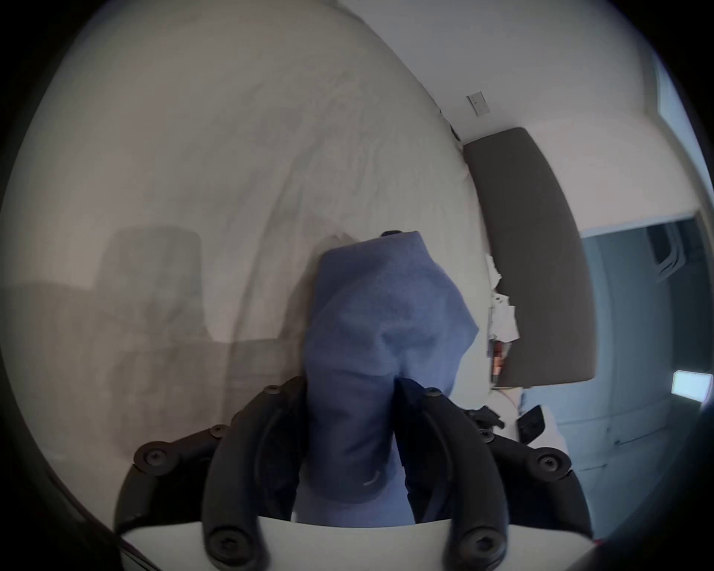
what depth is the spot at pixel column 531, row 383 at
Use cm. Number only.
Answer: 63.0
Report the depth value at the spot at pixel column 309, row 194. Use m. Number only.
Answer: 0.120
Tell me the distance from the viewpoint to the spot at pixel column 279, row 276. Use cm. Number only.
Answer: 10.0
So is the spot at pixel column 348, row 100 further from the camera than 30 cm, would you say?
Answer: No.
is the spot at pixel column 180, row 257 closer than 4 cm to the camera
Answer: No.
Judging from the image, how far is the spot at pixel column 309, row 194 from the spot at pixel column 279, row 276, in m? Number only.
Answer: 0.056
